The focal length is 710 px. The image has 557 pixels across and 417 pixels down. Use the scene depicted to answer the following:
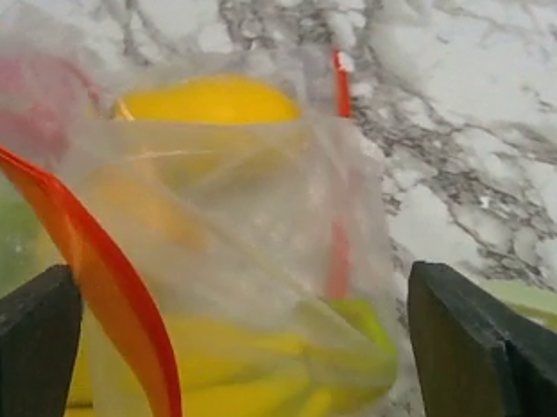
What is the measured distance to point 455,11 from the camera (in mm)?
505

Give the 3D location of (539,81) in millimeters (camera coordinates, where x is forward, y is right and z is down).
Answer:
(478, 179, -87)

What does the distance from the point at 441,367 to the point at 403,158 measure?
34.1 centimetres

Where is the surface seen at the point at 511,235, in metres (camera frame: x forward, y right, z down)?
(0.432, 0.142, 0.016)

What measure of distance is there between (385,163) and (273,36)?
0.127 meters

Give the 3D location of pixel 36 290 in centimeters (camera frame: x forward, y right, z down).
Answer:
(12.5, -4.3, 1.5)

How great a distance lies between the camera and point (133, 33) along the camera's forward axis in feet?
1.652

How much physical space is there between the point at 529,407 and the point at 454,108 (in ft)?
1.334

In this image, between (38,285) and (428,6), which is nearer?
(38,285)

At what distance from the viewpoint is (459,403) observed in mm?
113

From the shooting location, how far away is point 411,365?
1.315 ft

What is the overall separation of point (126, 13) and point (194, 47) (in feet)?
0.199

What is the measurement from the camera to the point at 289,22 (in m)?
0.504

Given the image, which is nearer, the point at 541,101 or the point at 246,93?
the point at 246,93

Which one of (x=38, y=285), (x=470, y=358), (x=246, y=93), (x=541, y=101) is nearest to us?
(x=470, y=358)

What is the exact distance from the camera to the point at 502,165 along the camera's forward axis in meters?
0.452

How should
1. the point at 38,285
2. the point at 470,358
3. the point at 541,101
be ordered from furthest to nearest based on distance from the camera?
the point at 541,101 → the point at 38,285 → the point at 470,358

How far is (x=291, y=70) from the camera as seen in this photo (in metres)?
0.485

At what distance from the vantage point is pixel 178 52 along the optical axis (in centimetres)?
49.5

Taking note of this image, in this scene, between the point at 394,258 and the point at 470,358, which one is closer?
the point at 470,358

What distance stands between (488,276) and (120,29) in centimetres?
30.4

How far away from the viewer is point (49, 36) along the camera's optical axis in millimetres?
495

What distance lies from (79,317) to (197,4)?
405 millimetres
